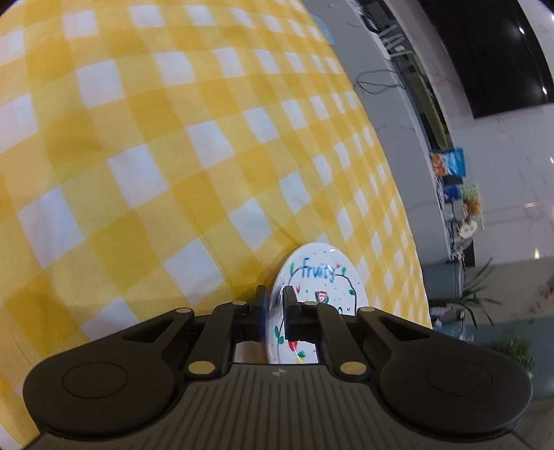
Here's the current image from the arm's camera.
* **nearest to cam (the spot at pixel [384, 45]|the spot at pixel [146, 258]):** the spot at pixel [146, 258]
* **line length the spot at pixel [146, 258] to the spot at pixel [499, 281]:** 2.46 metres
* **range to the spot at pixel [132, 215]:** 0.12 metres
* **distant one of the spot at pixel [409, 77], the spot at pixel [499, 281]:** the spot at pixel [499, 281]
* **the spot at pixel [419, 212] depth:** 1.52 metres
